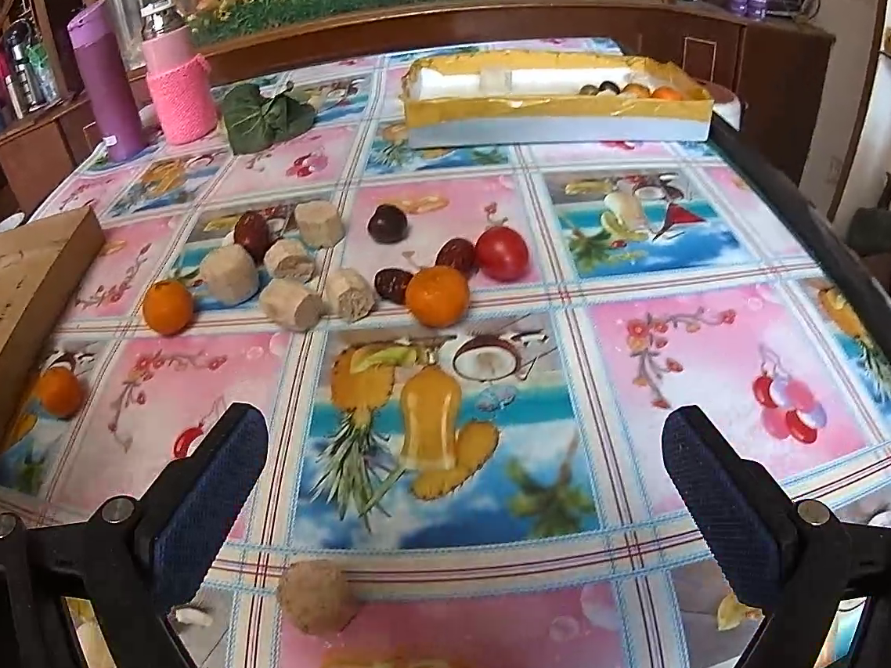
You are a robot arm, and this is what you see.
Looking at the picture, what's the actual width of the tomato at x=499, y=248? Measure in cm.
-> 3.0 cm
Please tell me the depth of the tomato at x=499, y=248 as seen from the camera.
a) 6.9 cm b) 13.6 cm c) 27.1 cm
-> c) 27.1 cm
